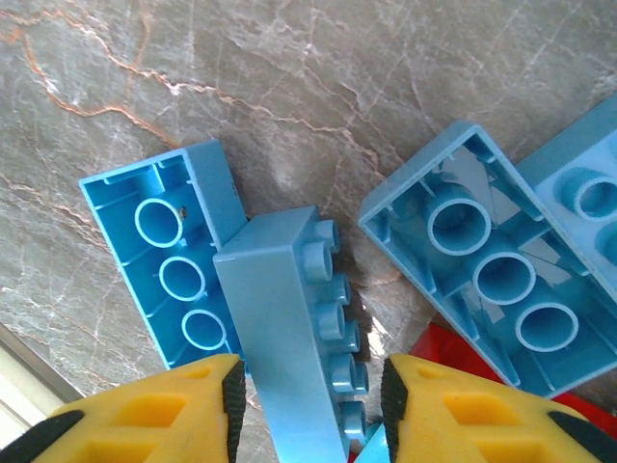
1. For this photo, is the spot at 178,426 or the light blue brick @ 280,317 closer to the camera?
The spot at 178,426 sits closer.
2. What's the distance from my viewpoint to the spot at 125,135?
The spot at 125,135 sits about 112 mm away.
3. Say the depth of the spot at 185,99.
It's 105 mm away.
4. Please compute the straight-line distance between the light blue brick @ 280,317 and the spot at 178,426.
I get 32 mm.
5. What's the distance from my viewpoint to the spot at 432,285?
Close to 86 mm.
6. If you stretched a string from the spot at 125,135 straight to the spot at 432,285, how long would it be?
Close to 97 mm.
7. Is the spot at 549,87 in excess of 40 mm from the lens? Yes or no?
Yes.
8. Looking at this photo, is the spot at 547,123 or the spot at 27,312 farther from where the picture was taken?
The spot at 27,312 is more distant.
